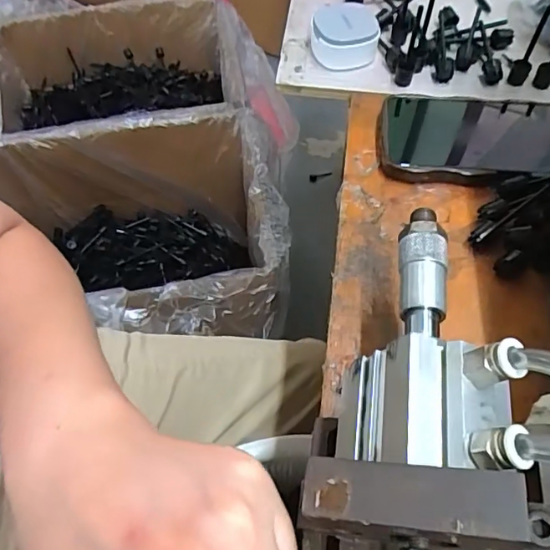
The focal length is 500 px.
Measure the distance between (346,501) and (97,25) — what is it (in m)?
1.056

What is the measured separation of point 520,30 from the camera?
444 millimetres

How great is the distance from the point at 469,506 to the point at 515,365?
52 millimetres

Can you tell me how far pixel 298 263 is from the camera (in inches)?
51.41

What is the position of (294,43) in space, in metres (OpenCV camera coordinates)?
(0.018, -0.205, 0.448)

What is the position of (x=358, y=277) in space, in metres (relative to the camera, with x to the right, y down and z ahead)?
(0.053, 0.002, 0.319)

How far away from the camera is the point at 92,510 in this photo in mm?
153

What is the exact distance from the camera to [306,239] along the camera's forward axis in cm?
128.1

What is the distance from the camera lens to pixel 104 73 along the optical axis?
1.008 meters

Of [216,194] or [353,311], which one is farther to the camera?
[216,194]

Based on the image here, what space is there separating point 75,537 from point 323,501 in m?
0.078

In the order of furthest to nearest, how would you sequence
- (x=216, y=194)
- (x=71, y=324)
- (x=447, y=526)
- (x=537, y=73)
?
(x=216, y=194)
(x=537, y=73)
(x=71, y=324)
(x=447, y=526)

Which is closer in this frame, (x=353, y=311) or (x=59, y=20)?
(x=353, y=311)

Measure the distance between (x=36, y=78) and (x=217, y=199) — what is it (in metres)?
0.487

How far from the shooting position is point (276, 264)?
62.3cm

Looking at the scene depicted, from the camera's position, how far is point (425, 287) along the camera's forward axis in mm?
233

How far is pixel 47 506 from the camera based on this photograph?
0.157 meters

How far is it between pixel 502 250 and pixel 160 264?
0.667m

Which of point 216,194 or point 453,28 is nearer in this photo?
point 453,28

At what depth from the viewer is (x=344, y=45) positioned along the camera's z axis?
16.14 inches

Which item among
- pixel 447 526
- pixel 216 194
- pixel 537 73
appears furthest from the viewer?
pixel 216 194

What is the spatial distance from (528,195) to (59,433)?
30.8 centimetres

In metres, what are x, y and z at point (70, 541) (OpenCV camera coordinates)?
(-0.061, 0.080, 0.149)
